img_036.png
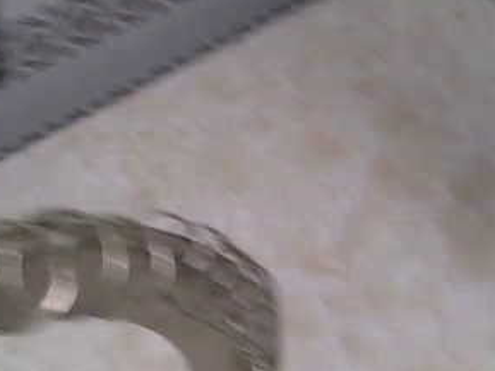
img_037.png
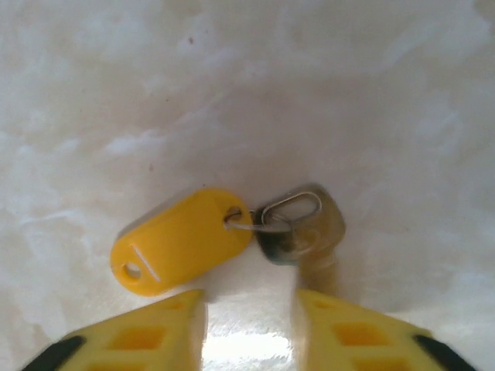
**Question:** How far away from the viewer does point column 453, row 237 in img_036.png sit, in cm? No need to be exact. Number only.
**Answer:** 54

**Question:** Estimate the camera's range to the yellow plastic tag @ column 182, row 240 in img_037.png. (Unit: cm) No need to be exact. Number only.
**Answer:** 9

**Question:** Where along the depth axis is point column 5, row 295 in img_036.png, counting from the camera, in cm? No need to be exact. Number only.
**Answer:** 14

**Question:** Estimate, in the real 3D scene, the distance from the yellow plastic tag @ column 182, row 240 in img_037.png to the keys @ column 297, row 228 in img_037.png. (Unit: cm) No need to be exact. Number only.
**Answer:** 3

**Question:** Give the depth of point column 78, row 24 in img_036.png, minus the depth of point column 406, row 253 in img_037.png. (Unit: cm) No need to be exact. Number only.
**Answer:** 70

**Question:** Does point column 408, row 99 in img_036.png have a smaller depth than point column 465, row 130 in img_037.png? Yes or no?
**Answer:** no

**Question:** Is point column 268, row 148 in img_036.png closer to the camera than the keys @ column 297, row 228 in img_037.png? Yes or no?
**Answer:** no

